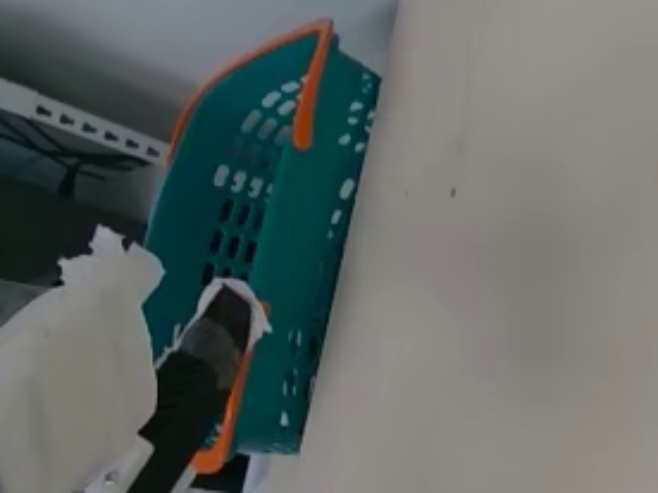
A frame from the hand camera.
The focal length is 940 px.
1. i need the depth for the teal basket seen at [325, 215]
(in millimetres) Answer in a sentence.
In this image, the depth of the teal basket seen at [325, 215] is roughly 753 mm.
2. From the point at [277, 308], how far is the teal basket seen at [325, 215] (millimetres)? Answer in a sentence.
In the real scene, the point at [277, 308] and the teal basket seen at [325, 215] are separated by 84 mm, point to point.
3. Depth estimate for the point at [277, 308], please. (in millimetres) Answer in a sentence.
The z-distance from the camera to the point at [277, 308] is 728 mm.
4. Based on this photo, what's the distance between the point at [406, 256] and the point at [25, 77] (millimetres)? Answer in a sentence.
The straight-line distance between the point at [406, 256] and the point at [25, 77] is 1040 mm.
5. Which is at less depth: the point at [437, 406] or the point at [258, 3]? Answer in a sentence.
The nearer to the camera, of the point at [437, 406] and the point at [258, 3], is the point at [437, 406].
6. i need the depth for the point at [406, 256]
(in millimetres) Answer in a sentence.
The estimated depth of the point at [406, 256] from the camera is 673 mm.
